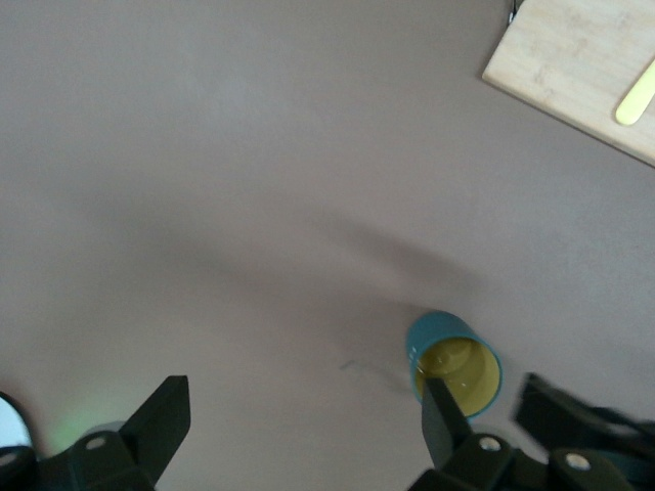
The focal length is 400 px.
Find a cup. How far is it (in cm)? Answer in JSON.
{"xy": [456, 360], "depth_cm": 43.9}
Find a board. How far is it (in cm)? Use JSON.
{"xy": [579, 62], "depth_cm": 39.7}
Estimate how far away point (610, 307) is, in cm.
43.1
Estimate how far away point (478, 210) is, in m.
0.436
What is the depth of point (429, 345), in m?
0.388
